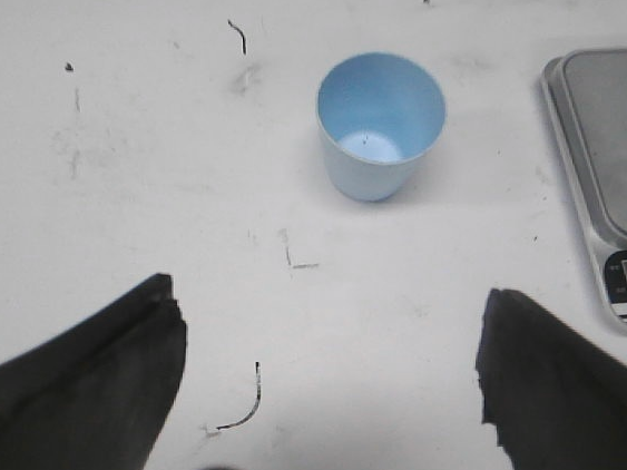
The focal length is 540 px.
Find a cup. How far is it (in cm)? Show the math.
Position in the image: (381, 105)
Endpoints: (329, 179), (414, 62)
Apparent size = sqrt((414 - 329)^2 + (179 - 62)^2) = 145 px
Physical size ≈ 9.3 cm
Distance from the camera = focal length * physical size / apparent size = 540 * 9.3 / 145 = 34.6 cm
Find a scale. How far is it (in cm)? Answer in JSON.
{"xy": [624, 105], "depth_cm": 37.4}
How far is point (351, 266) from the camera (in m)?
0.359
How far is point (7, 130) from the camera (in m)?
0.381
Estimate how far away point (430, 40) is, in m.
0.436
